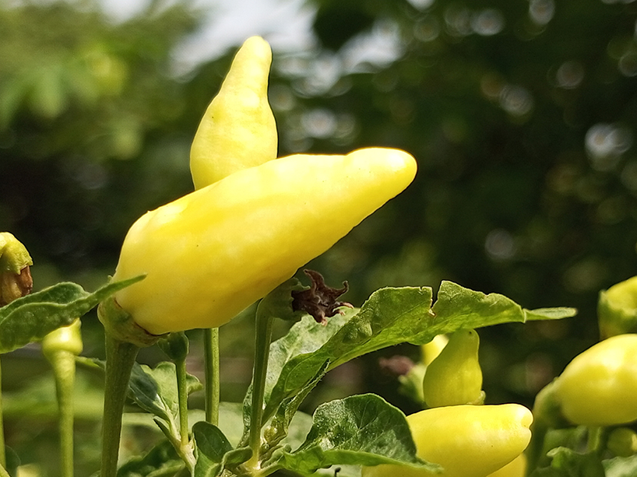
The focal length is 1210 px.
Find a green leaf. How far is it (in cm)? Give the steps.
Pixel: (392, 331)
Opposite edges: (270, 368), (571, 310)
Apparent size = sqrt((571 - 270)^2 + (368 - 310)^2) = 307 px
Real size ≈ 4.1 cm
Depth = focal length * real size / apparent size = 1210 * 4.1 / 307 = 16.2 cm
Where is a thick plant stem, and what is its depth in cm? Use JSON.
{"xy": [112, 432], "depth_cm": 16.7}
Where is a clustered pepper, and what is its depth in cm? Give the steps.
Pixel: (245, 212)
Opposite edges: (105, 319), (392, 149)
Apparent size = sqrt((392 - 105)^2 + (319 - 149)^2) = 334 px
Real size ≈ 4.3 cm
Depth = focal length * real size / apparent size = 1210 * 4.3 / 334 = 15.6 cm
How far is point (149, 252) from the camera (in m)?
0.155
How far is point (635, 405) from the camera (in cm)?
18.9
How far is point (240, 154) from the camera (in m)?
0.169
